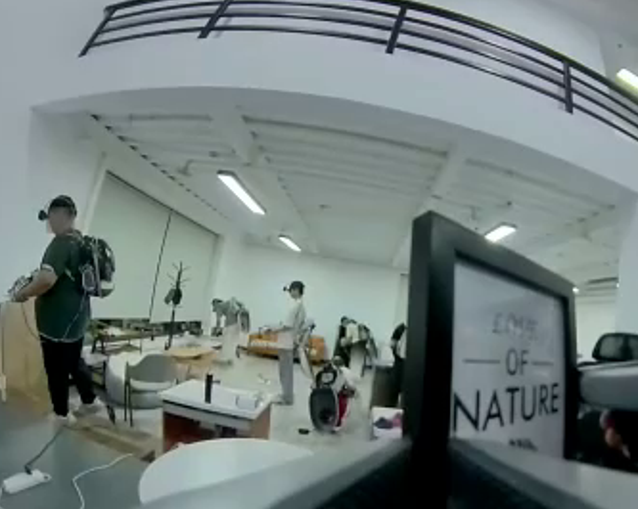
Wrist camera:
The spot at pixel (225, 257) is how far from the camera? About 21.4ft
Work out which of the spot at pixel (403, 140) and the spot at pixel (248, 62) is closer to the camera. The spot at pixel (248, 62)
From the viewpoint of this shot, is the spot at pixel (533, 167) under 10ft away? Yes
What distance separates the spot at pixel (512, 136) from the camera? About 5.1ft
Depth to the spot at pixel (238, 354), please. About 19.3ft
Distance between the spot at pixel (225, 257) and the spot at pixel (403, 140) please About 16.5ft
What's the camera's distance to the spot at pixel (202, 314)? About 21.2ft
